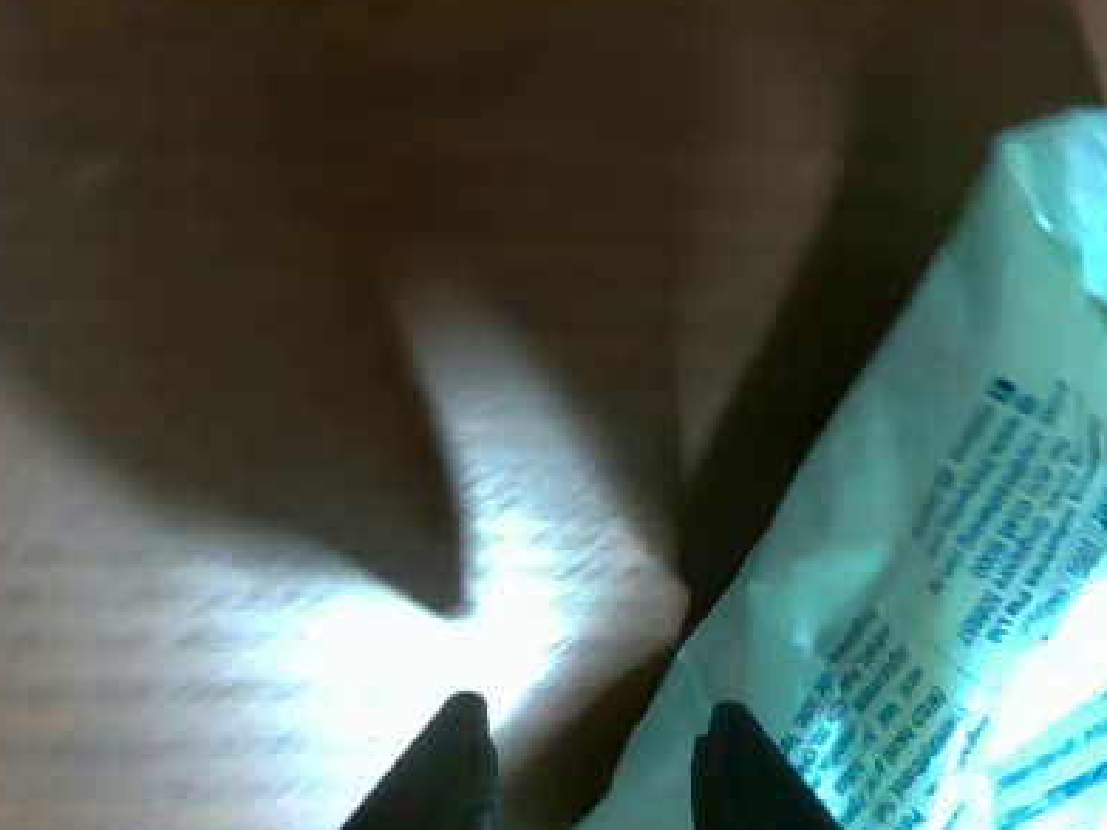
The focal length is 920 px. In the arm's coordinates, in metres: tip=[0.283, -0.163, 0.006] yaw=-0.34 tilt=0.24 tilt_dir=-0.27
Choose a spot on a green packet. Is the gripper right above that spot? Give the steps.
Green packet: pixel (1020, 624)
Spot straight below the gripper: (558, 641)
Offset right in the image ≈ 0.043 m
Offset up in the image ≈ 0.013 m
Image right, in the arm's axes = (cos(yaw), sin(yaw)) = (cos(-0.34), sin(-0.34)) = (0.943, -0.333)
Image up, in the arm's axes = (-sin(yaw), cos(yaw)) = (0.333, 0.943)
Move = offset right * image right + offset up * image up = 0.043 * (0.943, -0.333) + 0.013 * (0.333, 0.943) = (0.045, -0.002) m
New position = tip + move = (0.283, -0.163) + (0.045, -0.002) = (0.328, -0.165) m
Length of the move = sqrt(0.045^2 + (-0.002)^2) = 0.045 m
Lined up (within 0.02 m)? 0.045 >= 0.02, so no
